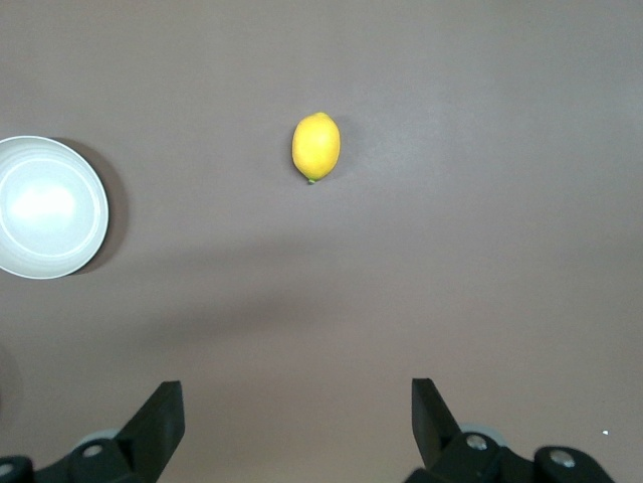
Can you estimate how wide the lemon actually is? A rough figure will do. -> 7 cm
From where this photo was taken, how far away is the pink plate? A rough figure will do. -> 55 cm
